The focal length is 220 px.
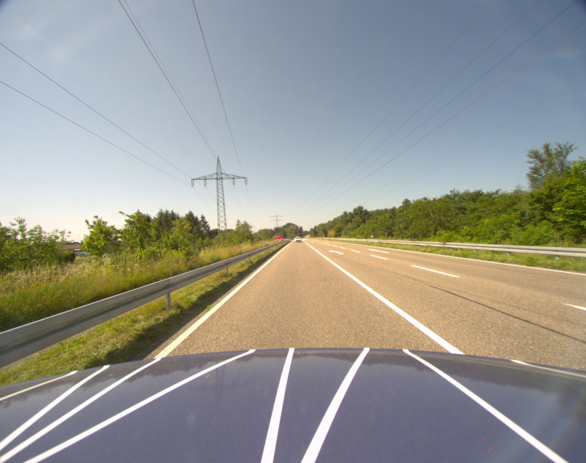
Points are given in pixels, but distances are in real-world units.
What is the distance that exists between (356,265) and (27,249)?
58.9 ft

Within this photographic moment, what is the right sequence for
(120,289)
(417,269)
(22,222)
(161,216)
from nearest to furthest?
(120,289) → (417,269) → (22,222) → (161,216)

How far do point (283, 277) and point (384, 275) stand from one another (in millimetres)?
4060

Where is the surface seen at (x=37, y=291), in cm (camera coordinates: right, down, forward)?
(-631, 147, 538)

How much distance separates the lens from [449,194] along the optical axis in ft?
173

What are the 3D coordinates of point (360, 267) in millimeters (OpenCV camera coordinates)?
(3361, 1795, 10988)

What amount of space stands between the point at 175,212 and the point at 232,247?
59.9 metres

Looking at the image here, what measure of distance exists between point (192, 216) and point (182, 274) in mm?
62689

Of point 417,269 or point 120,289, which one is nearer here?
point 120,289

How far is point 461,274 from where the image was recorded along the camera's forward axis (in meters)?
8.48

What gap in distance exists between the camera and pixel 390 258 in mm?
14535

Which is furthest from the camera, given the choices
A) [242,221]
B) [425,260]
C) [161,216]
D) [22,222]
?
[161,216]

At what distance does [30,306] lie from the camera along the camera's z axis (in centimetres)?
496

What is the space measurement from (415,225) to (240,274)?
3003 centimetres

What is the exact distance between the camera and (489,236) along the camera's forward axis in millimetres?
17022

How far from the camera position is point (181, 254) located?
13540 mm

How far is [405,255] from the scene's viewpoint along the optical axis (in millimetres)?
15616

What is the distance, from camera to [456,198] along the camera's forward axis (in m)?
52.2

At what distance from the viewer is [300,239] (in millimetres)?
59797

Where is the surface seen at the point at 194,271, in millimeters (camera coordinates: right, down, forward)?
(-5742, 2336, 12771)

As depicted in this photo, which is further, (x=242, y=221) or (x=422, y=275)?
(x=242, y=221)

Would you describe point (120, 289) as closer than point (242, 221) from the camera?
Yes

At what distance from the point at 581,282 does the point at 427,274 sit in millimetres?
3931
